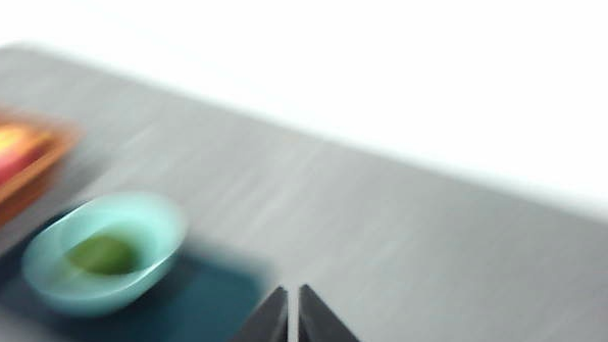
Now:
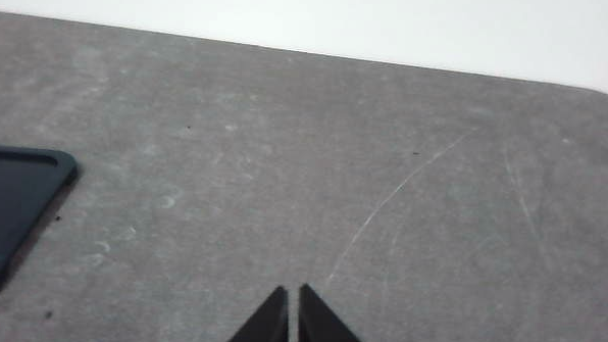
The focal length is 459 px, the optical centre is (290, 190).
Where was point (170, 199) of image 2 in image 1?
hidden
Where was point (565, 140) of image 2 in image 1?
out of view
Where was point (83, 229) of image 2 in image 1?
hidden
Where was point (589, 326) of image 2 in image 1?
out of view
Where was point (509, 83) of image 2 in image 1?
out of view
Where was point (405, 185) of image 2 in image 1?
out of view
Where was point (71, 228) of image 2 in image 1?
hidden
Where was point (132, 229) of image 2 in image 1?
out of view
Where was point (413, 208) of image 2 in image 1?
out of view
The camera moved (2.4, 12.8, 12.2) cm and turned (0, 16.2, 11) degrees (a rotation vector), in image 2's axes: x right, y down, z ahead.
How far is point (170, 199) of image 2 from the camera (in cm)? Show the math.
Same point in image 1: hidden, so can't triangulate
Depth by eye ~ 34.7 cm
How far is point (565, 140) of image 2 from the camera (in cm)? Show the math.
Same point in image 1: out of view, so can't triangulate
Depth by eye ~ 53.6 cm
